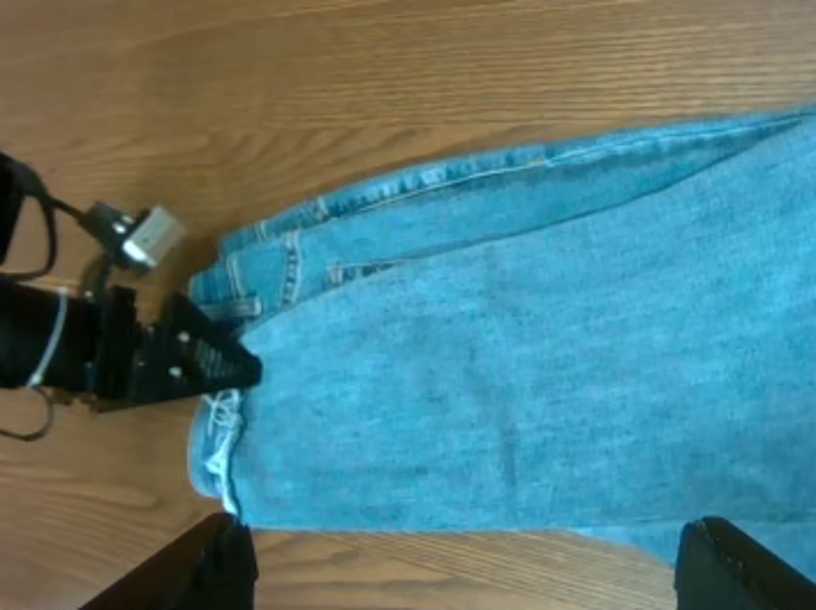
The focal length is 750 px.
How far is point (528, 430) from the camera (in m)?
0.416
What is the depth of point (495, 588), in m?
0.451
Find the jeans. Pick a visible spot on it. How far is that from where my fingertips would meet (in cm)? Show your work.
Where the fingertips would meet: pixel (460, 556), depth ≈ 9.5 cm
Jeans: pixel (616, 333), depth ≈ 41.1 cm
Ahead = object depth − fingertip depth = 41.1 − 9.5 = 31.6 cm
Right of the fingertips ≈ 8.4 cm
Down from the fingertips ≈ -0.6 cm
Straight-line distance = √(ahead² + right² + down²) = √(31.6² + 8.4² + (-0.6)²) = 32.7 cm
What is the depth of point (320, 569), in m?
0.507
